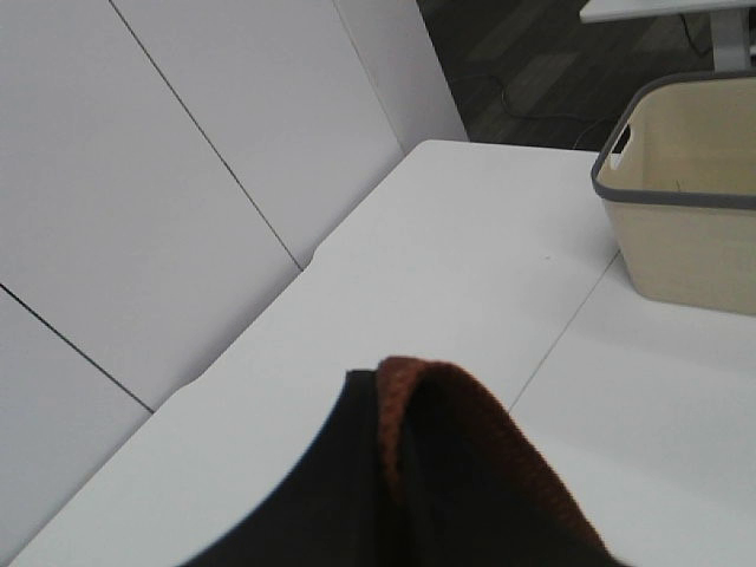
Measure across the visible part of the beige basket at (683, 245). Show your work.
True span ≈ 30.6 cm
Edge pixels: (673, 77), (673, 301)
Span in pixels = 301 − 77 = 224 px
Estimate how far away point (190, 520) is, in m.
0.867
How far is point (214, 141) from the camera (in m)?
1.053
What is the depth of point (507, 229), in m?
1.038
